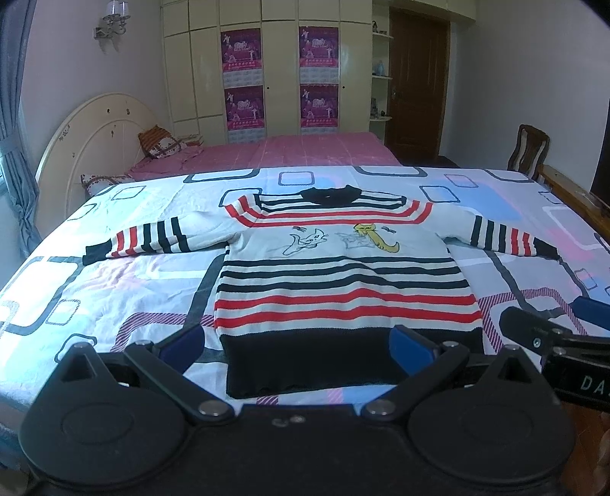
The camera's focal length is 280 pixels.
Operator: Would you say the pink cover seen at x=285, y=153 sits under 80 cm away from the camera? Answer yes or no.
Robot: No
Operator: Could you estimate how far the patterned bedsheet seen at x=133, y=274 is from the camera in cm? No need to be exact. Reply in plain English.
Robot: Close to 46 cm.
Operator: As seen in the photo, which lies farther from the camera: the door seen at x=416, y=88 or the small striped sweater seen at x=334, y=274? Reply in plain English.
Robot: The more distant is the door.
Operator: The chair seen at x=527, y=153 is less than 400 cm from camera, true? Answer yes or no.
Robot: Yes
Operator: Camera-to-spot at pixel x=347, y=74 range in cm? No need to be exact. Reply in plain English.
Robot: It's about 234 cm away.
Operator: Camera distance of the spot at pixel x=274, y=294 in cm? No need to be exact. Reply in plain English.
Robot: 42 cm, roughly.
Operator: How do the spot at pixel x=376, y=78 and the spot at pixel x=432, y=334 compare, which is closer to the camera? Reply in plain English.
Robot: The spot at pixel x=432, y=334 sits closer.
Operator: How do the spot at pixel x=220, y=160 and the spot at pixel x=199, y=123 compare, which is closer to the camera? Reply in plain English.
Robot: Pretty sure it's the spot at pixel x=220, y=160.
